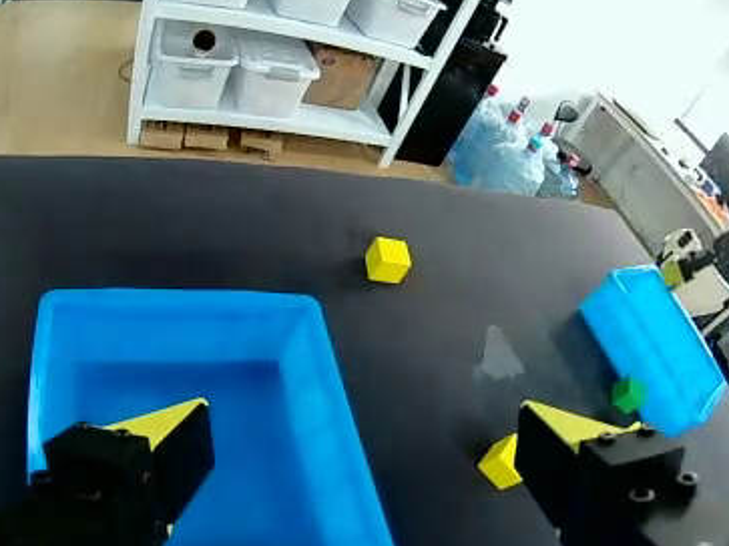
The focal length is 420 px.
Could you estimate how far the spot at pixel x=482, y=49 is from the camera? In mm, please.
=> 1548 mm
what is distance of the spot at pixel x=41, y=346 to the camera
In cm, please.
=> 16.8 cm
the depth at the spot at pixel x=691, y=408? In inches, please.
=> 14.0 in
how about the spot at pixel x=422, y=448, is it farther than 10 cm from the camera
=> yes
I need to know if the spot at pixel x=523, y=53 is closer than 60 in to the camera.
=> no
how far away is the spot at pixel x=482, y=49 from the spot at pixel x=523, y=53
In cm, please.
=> 93.6 cm
